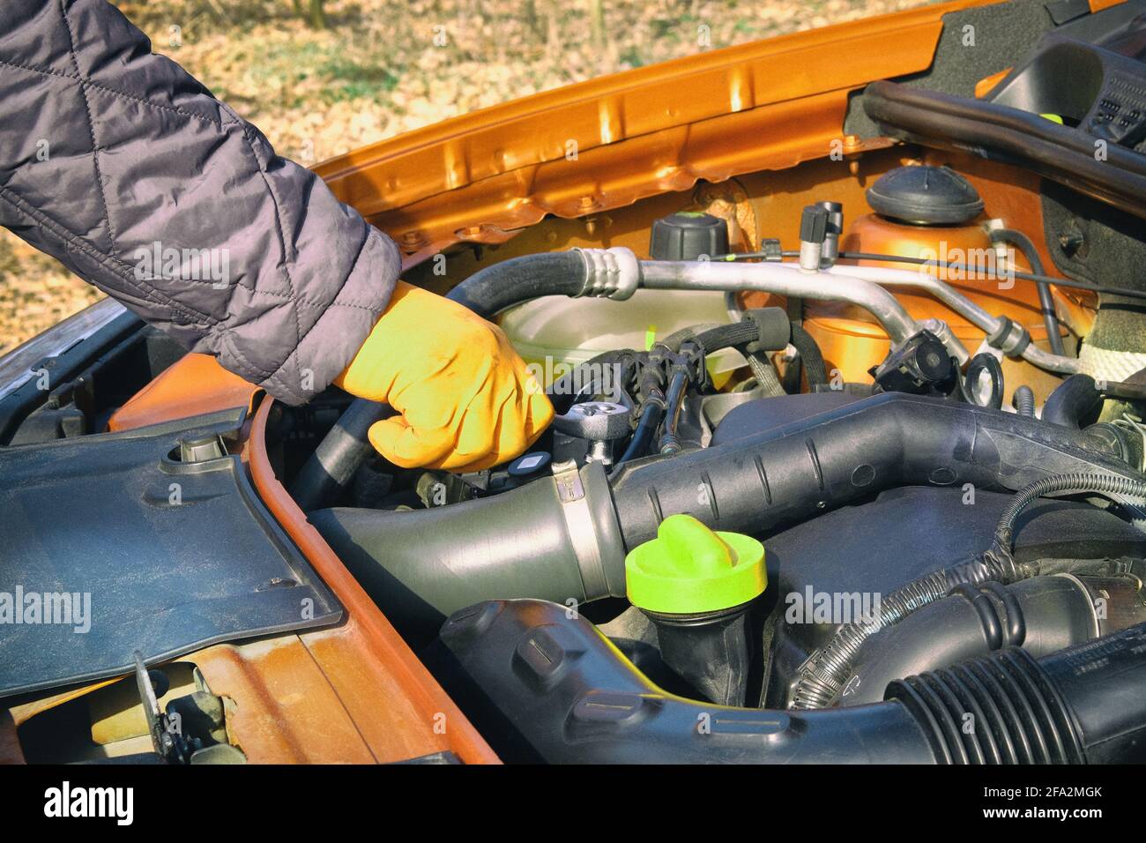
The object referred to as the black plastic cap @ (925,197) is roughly 8.7 cm long.
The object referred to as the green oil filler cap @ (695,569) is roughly 7.2 cm long.
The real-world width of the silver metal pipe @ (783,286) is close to 2.0 cm.
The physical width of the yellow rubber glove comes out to 10.2 cm.
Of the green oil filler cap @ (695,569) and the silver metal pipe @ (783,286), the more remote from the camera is the silver metal pipe.
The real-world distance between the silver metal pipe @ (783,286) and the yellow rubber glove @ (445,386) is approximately 30.8 cm.
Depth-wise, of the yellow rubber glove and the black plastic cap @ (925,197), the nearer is the yellow rubber glove.
